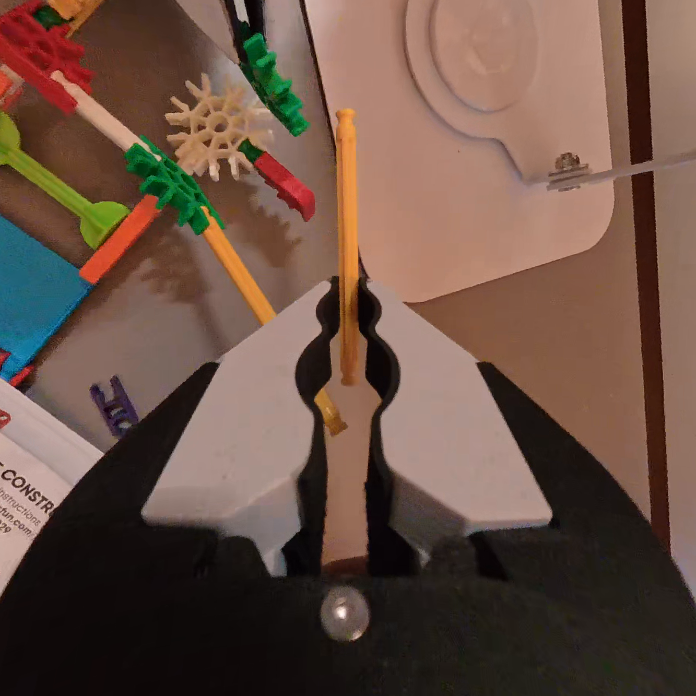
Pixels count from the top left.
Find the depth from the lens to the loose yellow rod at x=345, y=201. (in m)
0.128 m.
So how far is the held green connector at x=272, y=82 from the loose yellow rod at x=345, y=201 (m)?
0.040 m.
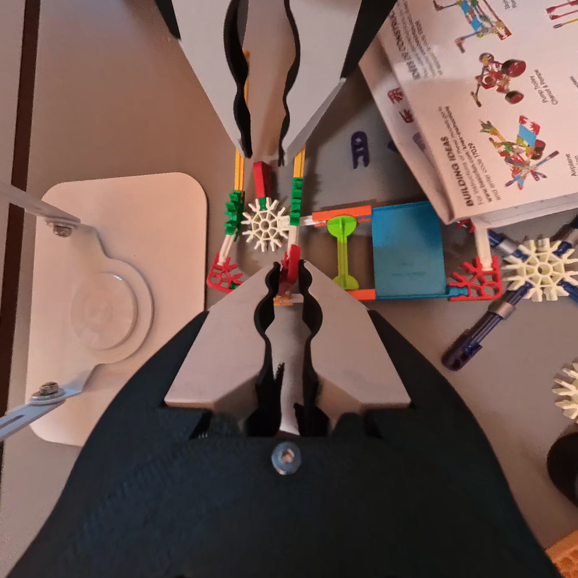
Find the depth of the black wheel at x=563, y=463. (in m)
0.137 m.
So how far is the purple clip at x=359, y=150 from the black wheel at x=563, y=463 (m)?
0.226 m.
